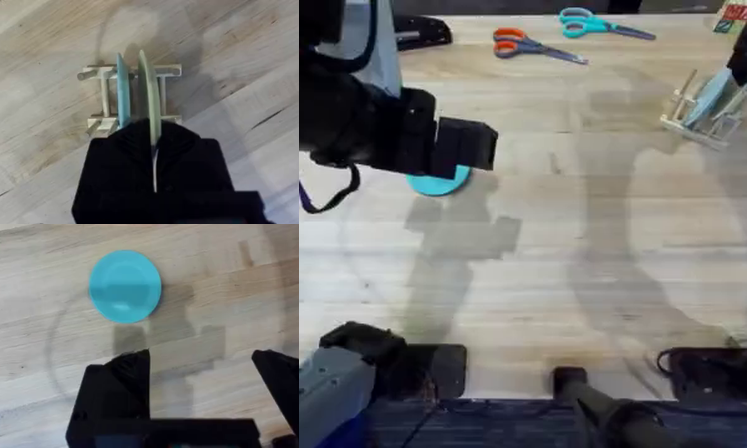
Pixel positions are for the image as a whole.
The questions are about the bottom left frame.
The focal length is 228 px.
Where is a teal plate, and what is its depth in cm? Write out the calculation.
Location: (124, 285)
Endpoints: (88, 287), (161, 287)
Size in pixels = 161 - 88 = 73 px
Physical size ~ 11.7 cm
Distance = focal length * physical size / size in pixels = 228 * 11.7 / 73 = 36.5 cm
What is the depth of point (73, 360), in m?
0.383
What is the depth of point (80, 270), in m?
0.367
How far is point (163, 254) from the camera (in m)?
0.374
